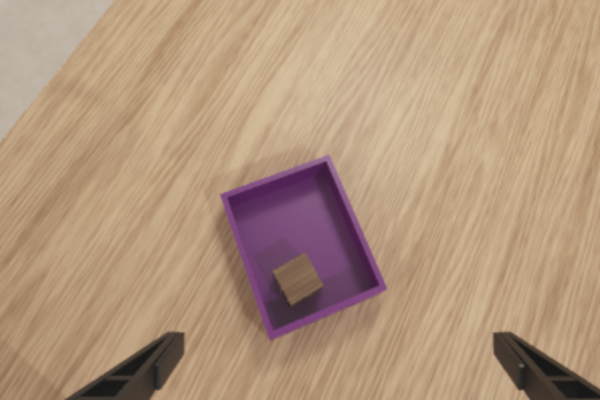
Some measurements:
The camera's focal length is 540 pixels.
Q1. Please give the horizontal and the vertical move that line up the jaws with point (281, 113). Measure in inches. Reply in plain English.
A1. To line the gripper up with point (281, 113), it should move 2.1 inches left and 2.7 inches up.

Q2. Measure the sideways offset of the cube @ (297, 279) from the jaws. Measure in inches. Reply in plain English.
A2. Measured sideways from the fingers, the position of the cube @ (297, 279) is 1.2 inches left.

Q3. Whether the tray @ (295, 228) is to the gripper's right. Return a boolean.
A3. false

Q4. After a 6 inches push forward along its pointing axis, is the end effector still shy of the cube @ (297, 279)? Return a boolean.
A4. true

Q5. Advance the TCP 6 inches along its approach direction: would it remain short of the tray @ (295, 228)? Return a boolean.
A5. true

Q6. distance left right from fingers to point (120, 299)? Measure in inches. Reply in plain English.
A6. The left-right offset of point (120, 299) with respect to the end effector is 7.1 inches left.

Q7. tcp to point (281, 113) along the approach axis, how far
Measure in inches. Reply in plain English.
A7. Only counting the approach direction, point (281, 113) is forward of the fingertip plane by 15.0 inches.

